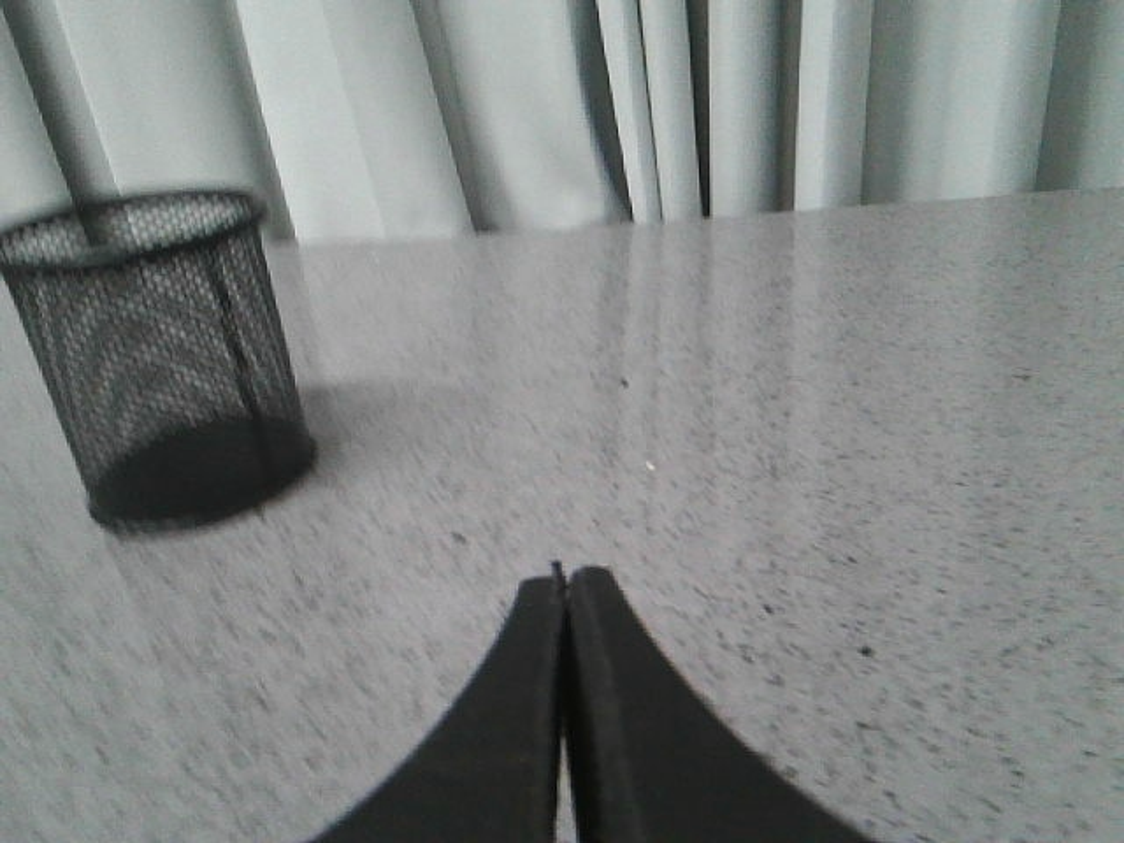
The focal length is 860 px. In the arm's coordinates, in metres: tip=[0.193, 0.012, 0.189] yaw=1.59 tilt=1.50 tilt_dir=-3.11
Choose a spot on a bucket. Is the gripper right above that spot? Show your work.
Bucket: at (158, 352)
Spot straight below the gripper: below the picture
Error right in the picture ≈ -0.129 m
Error up in the picture ≈ 0.161 m
Picture right, in the arm's axes = (cos(yaw), sin(yaw)) = (cos(1.59), sin(1.59)) = (-0.019, 1.000)
Picture up, in the arm's axes = (-sin(yaw), cos(yaw)) = (-1.000, -0.019)
Move = error right × picture right + error up × picture up = -0.129 × (-0.019, 1.000) + 0.161 × (-1.000, -0.019) = (-0.159, -0.132) m
Target = tip + move = (0.193, 0.012) + (-0.159, -0.132) = (0.034, -0.120) m
Length of the move = √((-0.159)² + (-0.132)²) = 0.207 m
Lined up (within 0.02 m)? 0.207 ≥ 0.02, so no
